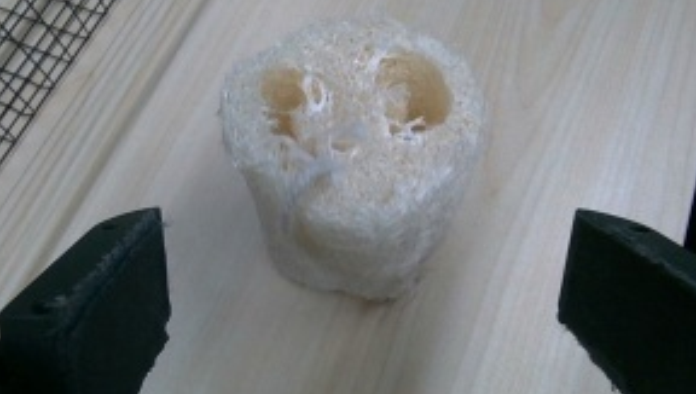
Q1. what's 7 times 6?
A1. 42

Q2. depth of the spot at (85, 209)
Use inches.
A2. about 8 inches

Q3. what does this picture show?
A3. a natural loofah chunk sitting on a light wooden surface between two dark gripper fingers.

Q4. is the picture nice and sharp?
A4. no, it's a bit soft and blurry

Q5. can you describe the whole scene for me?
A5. a pale, fibrous loofah piece with hollow openings in its top stands on a light wood-grain surface. two dark gripper fingers reach in from the lower left and right, on either side of it. some black wire mesh shows in the upper left corner.

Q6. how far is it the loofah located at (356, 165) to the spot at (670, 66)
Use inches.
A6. about 7 inches

